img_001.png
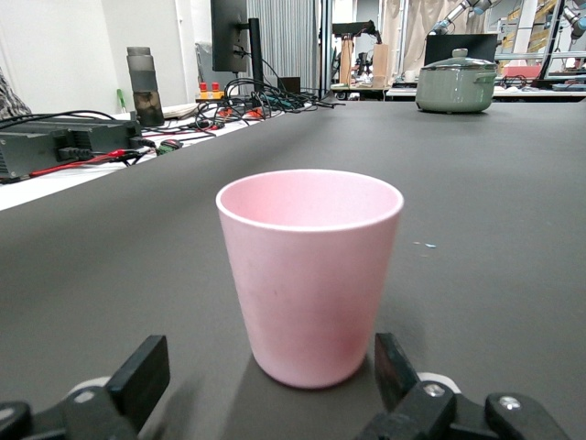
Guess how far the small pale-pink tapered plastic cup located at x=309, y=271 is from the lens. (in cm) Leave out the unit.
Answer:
11.9
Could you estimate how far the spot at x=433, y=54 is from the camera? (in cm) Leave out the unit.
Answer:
285.7
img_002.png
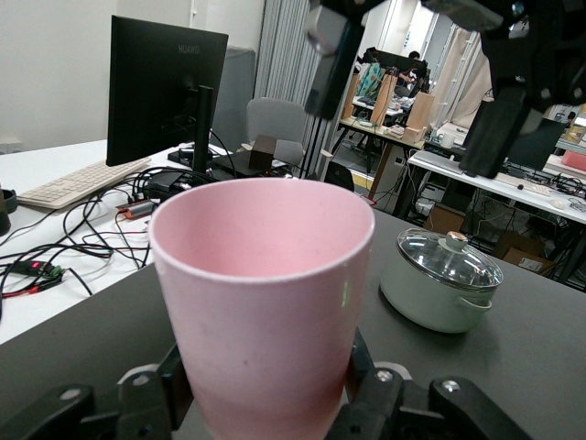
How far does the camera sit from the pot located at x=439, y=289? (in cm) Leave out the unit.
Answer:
71.5
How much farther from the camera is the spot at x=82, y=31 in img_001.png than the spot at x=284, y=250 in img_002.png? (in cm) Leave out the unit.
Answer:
224.6
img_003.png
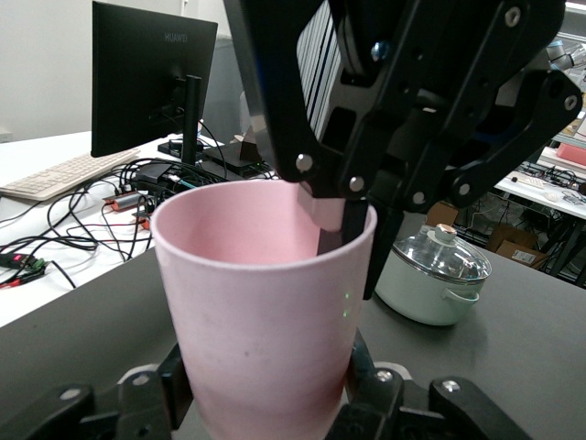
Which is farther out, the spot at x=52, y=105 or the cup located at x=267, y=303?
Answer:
spot at x=52, y=105
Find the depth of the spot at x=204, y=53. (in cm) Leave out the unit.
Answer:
107.6
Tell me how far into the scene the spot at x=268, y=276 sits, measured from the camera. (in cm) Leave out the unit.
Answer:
7.7
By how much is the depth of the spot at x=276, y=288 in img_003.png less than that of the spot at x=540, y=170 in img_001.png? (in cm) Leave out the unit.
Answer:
40.3
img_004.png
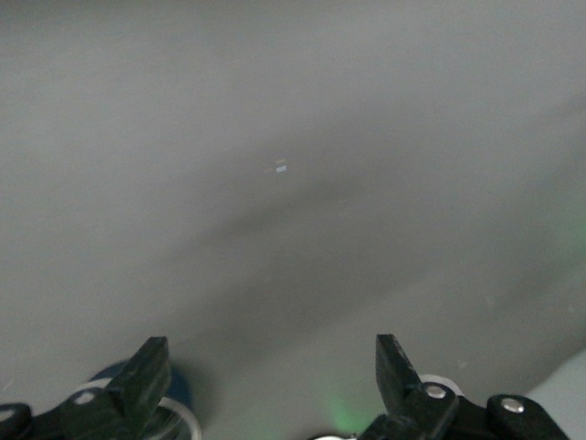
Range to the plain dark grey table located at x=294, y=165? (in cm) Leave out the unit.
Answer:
49.6
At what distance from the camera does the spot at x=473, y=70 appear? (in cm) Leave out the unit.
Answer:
55.1
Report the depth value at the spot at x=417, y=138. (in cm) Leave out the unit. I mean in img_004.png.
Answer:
55.1
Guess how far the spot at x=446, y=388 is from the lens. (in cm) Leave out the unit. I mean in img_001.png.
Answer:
10.4
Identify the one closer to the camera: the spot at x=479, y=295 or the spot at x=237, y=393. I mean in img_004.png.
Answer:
spot at x=237, y=393
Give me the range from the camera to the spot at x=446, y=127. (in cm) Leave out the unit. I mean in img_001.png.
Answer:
87.9
